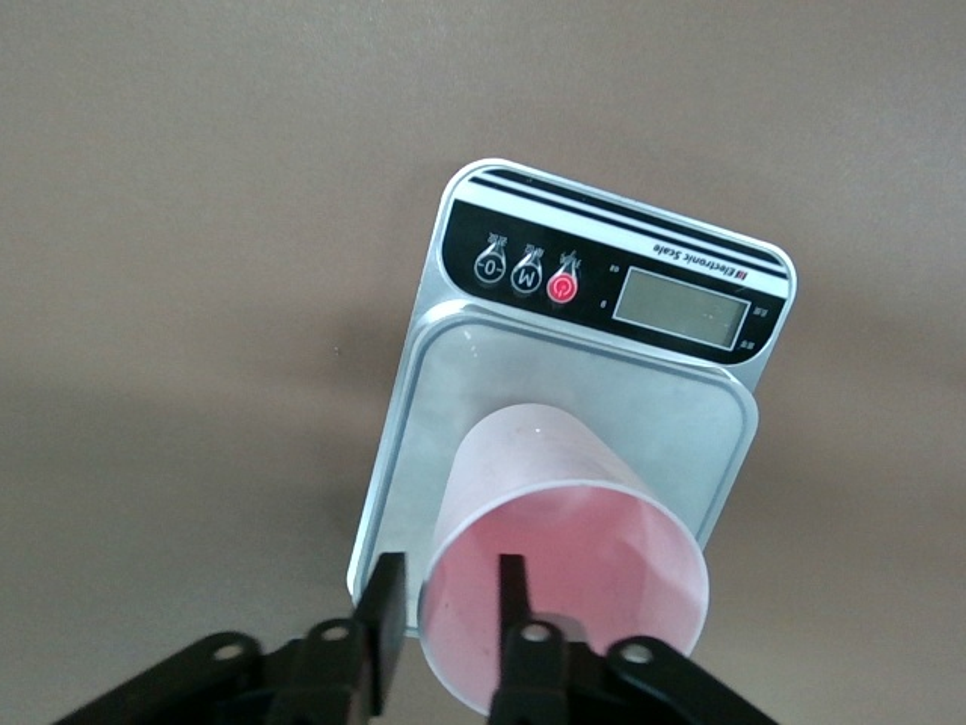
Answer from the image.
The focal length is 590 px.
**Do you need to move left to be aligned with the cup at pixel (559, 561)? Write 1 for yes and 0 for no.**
0

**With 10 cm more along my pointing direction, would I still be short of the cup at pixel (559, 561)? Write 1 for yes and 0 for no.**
0

